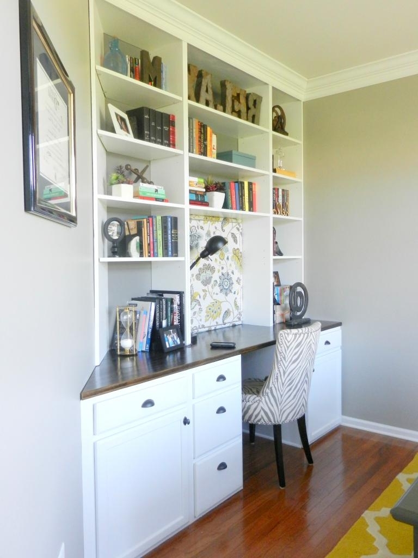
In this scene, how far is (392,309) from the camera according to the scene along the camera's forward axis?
10.7 ft

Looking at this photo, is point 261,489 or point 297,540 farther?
point 261,489

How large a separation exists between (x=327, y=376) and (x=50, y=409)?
2473mm

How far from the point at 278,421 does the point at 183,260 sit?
1.07m

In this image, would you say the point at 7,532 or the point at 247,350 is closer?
the point at 7,532

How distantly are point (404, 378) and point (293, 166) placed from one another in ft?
5.97

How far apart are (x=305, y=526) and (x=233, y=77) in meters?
2.78

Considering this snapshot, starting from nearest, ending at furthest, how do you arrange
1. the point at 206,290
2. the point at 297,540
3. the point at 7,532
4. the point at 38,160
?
the point at 7,532
the point at 38,160
the point at 297,540
the point at 206,290

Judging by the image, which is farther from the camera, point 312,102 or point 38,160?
point 312,102

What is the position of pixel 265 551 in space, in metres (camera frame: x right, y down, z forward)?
(0.25, 1.22, 2.03)

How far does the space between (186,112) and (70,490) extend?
2.01m

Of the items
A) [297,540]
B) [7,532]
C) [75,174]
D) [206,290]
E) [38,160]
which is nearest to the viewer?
[7,532]

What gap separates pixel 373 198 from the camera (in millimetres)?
3328

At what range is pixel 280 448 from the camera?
258cm

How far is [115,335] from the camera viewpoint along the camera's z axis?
2504mm

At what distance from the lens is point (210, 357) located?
7.64ft

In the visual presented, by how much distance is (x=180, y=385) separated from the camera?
2148 mm

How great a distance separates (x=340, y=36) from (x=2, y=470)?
2962 millimetres

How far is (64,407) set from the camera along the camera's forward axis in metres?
1.39

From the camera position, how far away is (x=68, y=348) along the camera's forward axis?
146 cm

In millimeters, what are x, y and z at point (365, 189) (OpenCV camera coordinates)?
(1161, -660, 3365)

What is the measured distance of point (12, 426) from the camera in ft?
2.95

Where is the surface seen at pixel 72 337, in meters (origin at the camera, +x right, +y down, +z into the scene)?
(-0.46, 0.20, 1.54)
